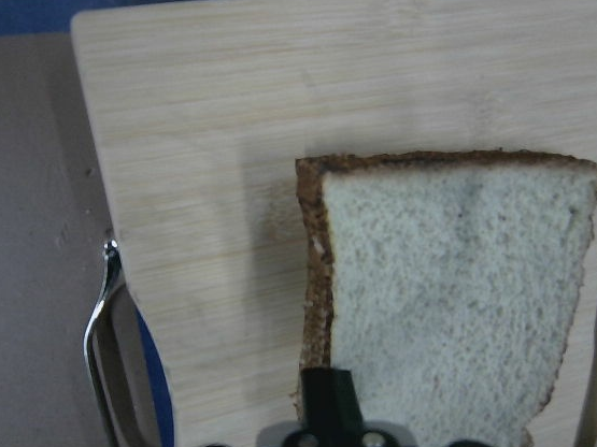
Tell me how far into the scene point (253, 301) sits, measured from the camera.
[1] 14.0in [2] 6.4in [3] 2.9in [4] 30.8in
[2]
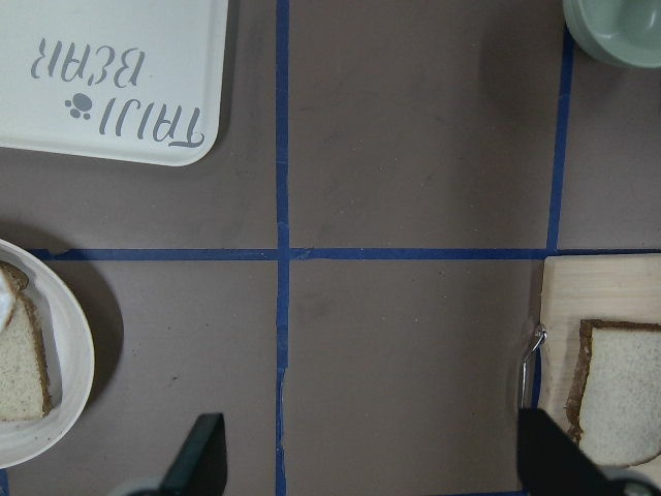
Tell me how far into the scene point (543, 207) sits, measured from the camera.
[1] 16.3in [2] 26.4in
[1]
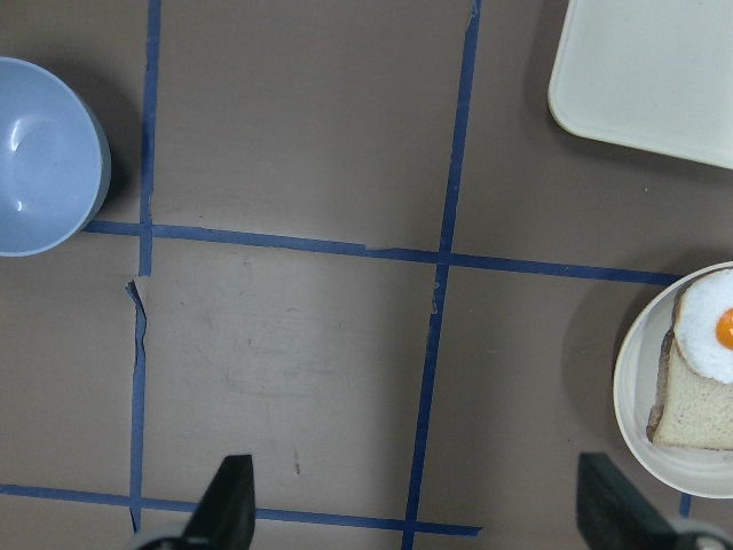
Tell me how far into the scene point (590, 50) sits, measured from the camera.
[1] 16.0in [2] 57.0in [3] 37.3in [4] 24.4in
[1]
